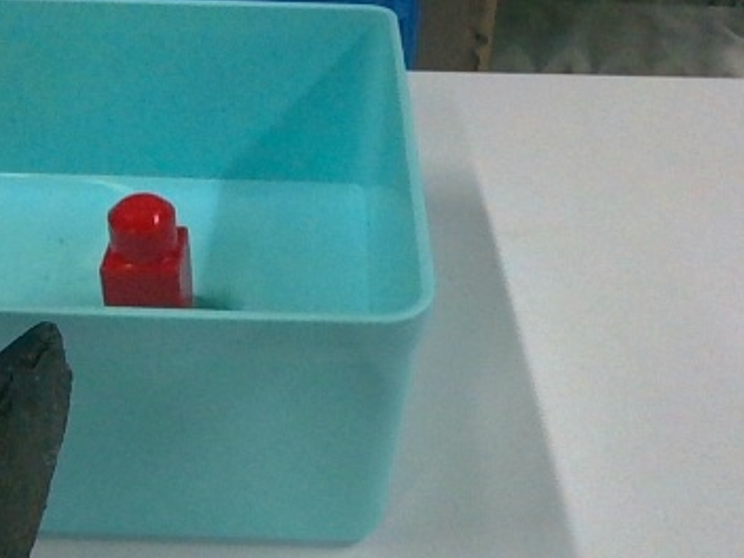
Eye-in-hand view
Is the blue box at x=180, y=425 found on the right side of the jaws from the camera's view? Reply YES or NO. NO
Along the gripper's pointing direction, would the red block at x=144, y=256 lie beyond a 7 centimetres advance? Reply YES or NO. YES
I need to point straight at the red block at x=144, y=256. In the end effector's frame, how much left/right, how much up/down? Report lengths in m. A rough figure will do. It's 0.08 metres to the left and 0.12 metres down in the gripper's frame.
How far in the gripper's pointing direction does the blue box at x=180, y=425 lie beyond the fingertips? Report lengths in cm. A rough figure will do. 9 centimetres more.
